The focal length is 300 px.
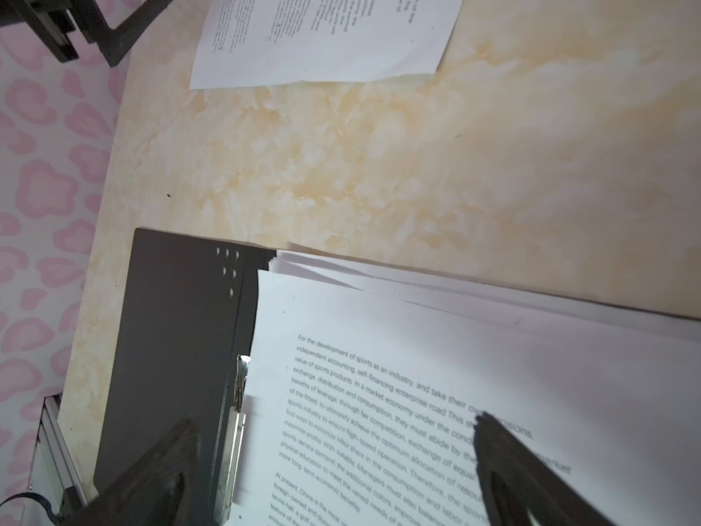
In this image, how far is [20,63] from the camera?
41.5 cm

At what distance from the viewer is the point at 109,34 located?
219mm

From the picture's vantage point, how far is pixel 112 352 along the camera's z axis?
0.367m

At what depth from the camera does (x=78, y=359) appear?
437mm

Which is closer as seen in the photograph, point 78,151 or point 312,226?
point 312,226

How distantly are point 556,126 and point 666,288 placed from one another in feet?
0.230

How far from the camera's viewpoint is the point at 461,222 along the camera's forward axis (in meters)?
0.149

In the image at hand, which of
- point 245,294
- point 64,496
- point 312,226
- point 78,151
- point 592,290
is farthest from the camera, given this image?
point 78,151

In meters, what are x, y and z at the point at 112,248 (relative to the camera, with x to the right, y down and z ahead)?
(-0.345, -0.020, 0.406)

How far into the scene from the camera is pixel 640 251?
11.4 centimetres

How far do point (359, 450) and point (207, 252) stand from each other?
202mm

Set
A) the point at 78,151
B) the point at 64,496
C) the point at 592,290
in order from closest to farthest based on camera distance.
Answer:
the point at 592,290 < the point at 64,496 < the point at 78,151

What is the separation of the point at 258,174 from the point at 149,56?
0.337 m

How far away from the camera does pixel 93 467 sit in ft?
1.186

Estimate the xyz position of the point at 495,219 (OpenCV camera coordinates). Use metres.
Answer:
(0.066, -0.019, 0.141)

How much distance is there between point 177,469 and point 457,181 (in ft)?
0.508

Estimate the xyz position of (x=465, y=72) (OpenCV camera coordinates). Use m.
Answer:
(0.059, -0.092, 0.156)

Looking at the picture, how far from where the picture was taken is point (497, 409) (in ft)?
0.423

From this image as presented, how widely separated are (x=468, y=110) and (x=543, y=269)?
8.1 cm

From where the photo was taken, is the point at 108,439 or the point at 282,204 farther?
the point at 108,439

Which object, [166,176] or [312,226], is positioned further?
[166,176]

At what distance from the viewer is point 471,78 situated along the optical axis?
15.4cm

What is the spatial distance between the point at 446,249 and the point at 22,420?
2.537 feet
